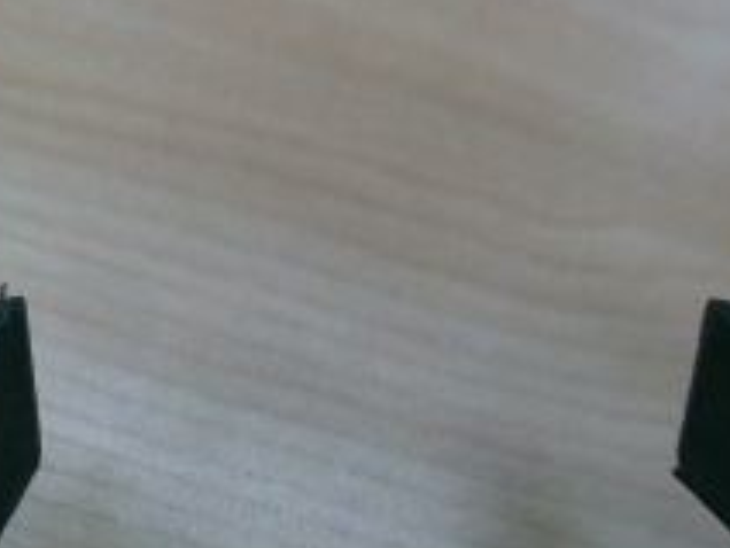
Query: At what distance from the camera does point column 232, row 291 appear?
Result: 139 millimeters
Query: Estimate how far from the lens point column 507, row 484 is.
Result: 131 millimeters
Query: For this image, is point column 676, row 187 less than 100 millimeters away from the camera? Return a boolean.
Result: false
Query: Depth of point column 552, row 294 from the viewer?
Result: 149 millimeters
Query: What's the as-the-crow-flies distance from point column 676, row 187 to point column 153, row 98?
Result: 113 millimeters
Query: Estimate depth: point column 153, row 98.
Result: 155 millimeters
Query: For point column 332, row 377 and point column 246, row 84, whose distance to the camera is larger?
Result: point column 246, row 84
